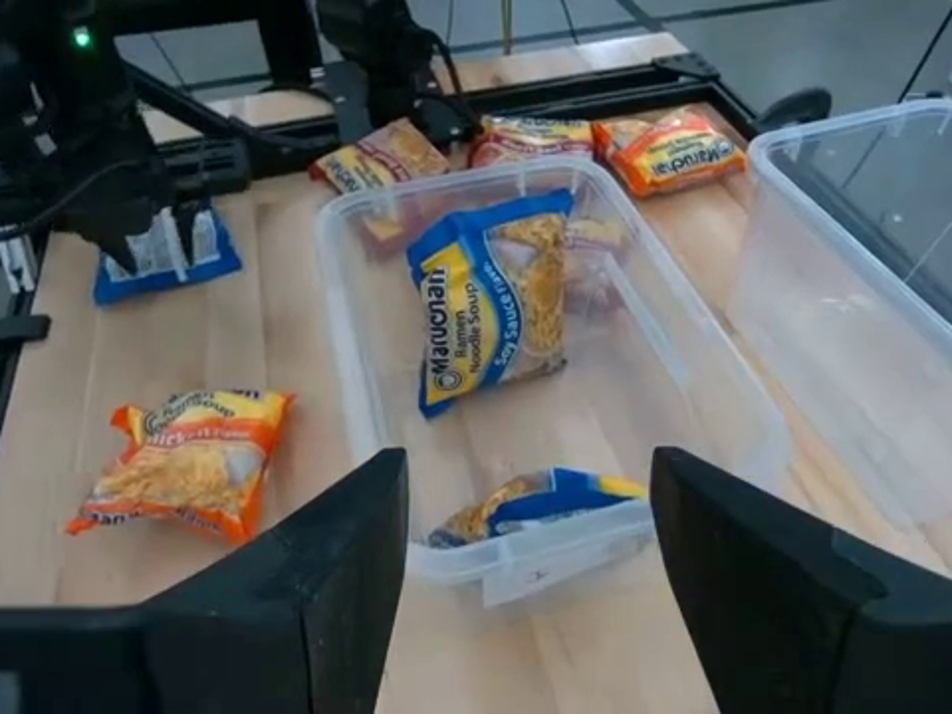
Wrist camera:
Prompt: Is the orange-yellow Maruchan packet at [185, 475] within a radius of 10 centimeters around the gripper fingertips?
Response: no

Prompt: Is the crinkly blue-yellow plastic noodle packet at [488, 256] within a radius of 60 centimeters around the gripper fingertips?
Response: yes

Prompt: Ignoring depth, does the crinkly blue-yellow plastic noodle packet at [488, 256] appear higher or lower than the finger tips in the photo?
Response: higher

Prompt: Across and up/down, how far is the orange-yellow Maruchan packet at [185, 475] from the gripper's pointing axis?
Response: left 19.0 centimeters, down 14.8 centimeters

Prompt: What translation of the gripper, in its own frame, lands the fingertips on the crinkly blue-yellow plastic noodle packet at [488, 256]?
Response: left 0.3 centimeters, down 2.9 centimeters, forward 32.9 centimeters

